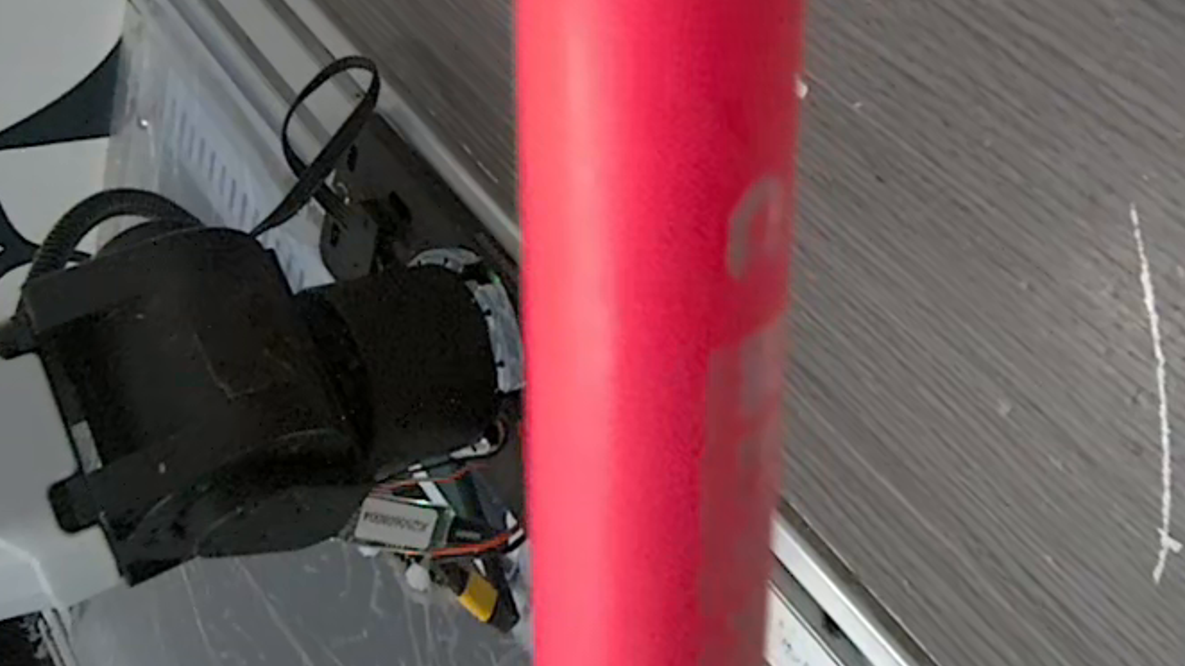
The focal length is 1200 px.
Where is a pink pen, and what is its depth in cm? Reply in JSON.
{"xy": [677, 278], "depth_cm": 6.0}
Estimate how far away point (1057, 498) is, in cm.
28.4
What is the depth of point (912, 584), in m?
0.317
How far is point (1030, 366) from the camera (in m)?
0.284
